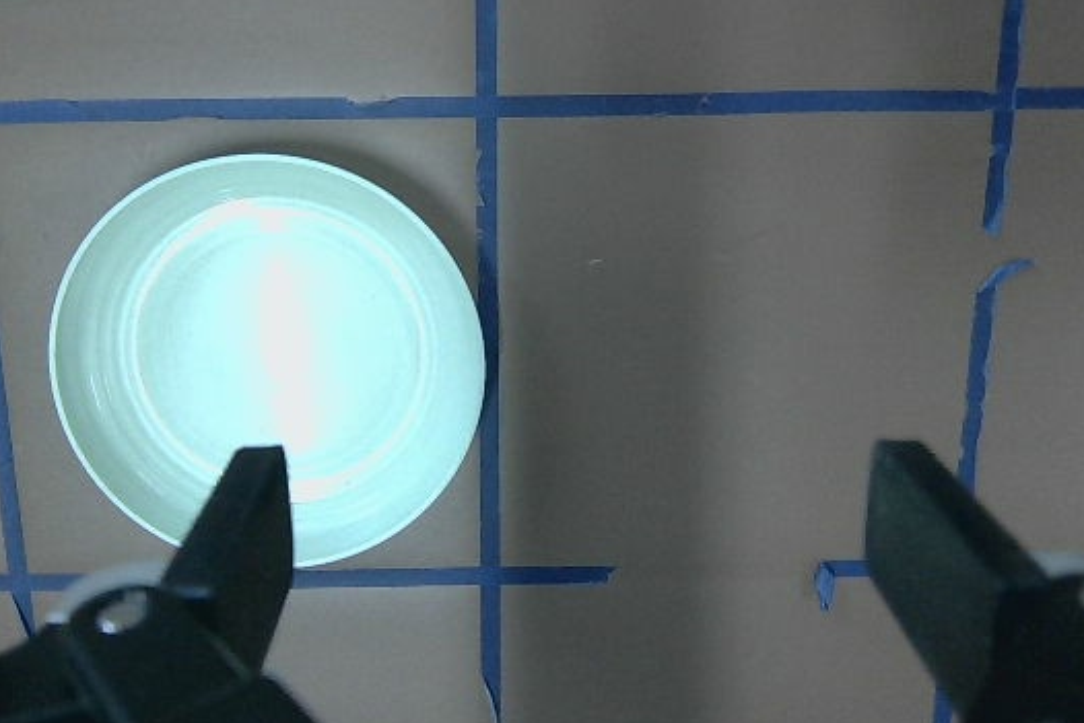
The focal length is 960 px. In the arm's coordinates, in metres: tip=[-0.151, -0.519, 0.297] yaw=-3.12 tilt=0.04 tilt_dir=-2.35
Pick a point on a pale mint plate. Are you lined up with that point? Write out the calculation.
Pale mint plate: at (264, 355)
Where the gripper would land: (526, 209)
Error right in the picture ~ -0.125 m
Error up in the picture ~ -0.067 m
Picture right, in the arm's axes = (cos(yaw), sin(yaw)) = (cos(-3.12), sin(-3.12)) = (-1.000, -0.022)
Picture up, in the arm's axes = (-sin(yaw), cos(yaw)) = (0.022, -1.000)
Move = error right * picture right + error up * picture up = -0.125 * (-1.000, -0.022) + (-0.067) * (0.022, -1.000) = (0.124, 0.070) m
New position = tip + move = (-0.151, -0.519) + (0.124, 0.070) = (-0.027, -0.449) m
Distance to move = sqrt(0.124**2 + 0.070**2) = 0.142 m
Lined up (within 0.02 m)? 0.142 >= 0.02, so no
